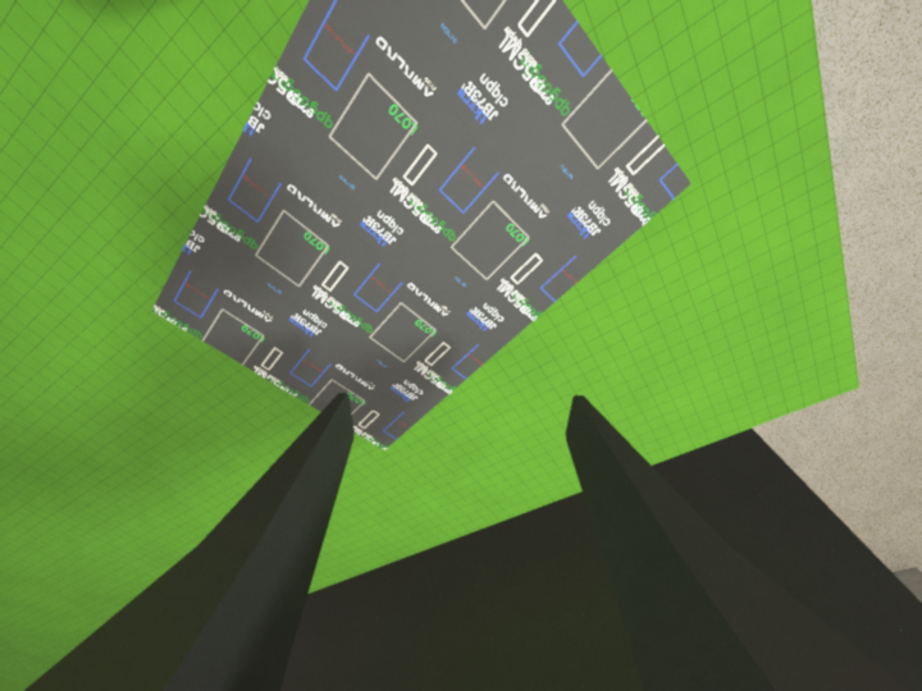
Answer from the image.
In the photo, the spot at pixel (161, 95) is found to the left of the gripper.
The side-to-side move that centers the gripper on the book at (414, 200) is 0.7 inches left.
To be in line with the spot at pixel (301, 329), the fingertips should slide 3.2 inches left.
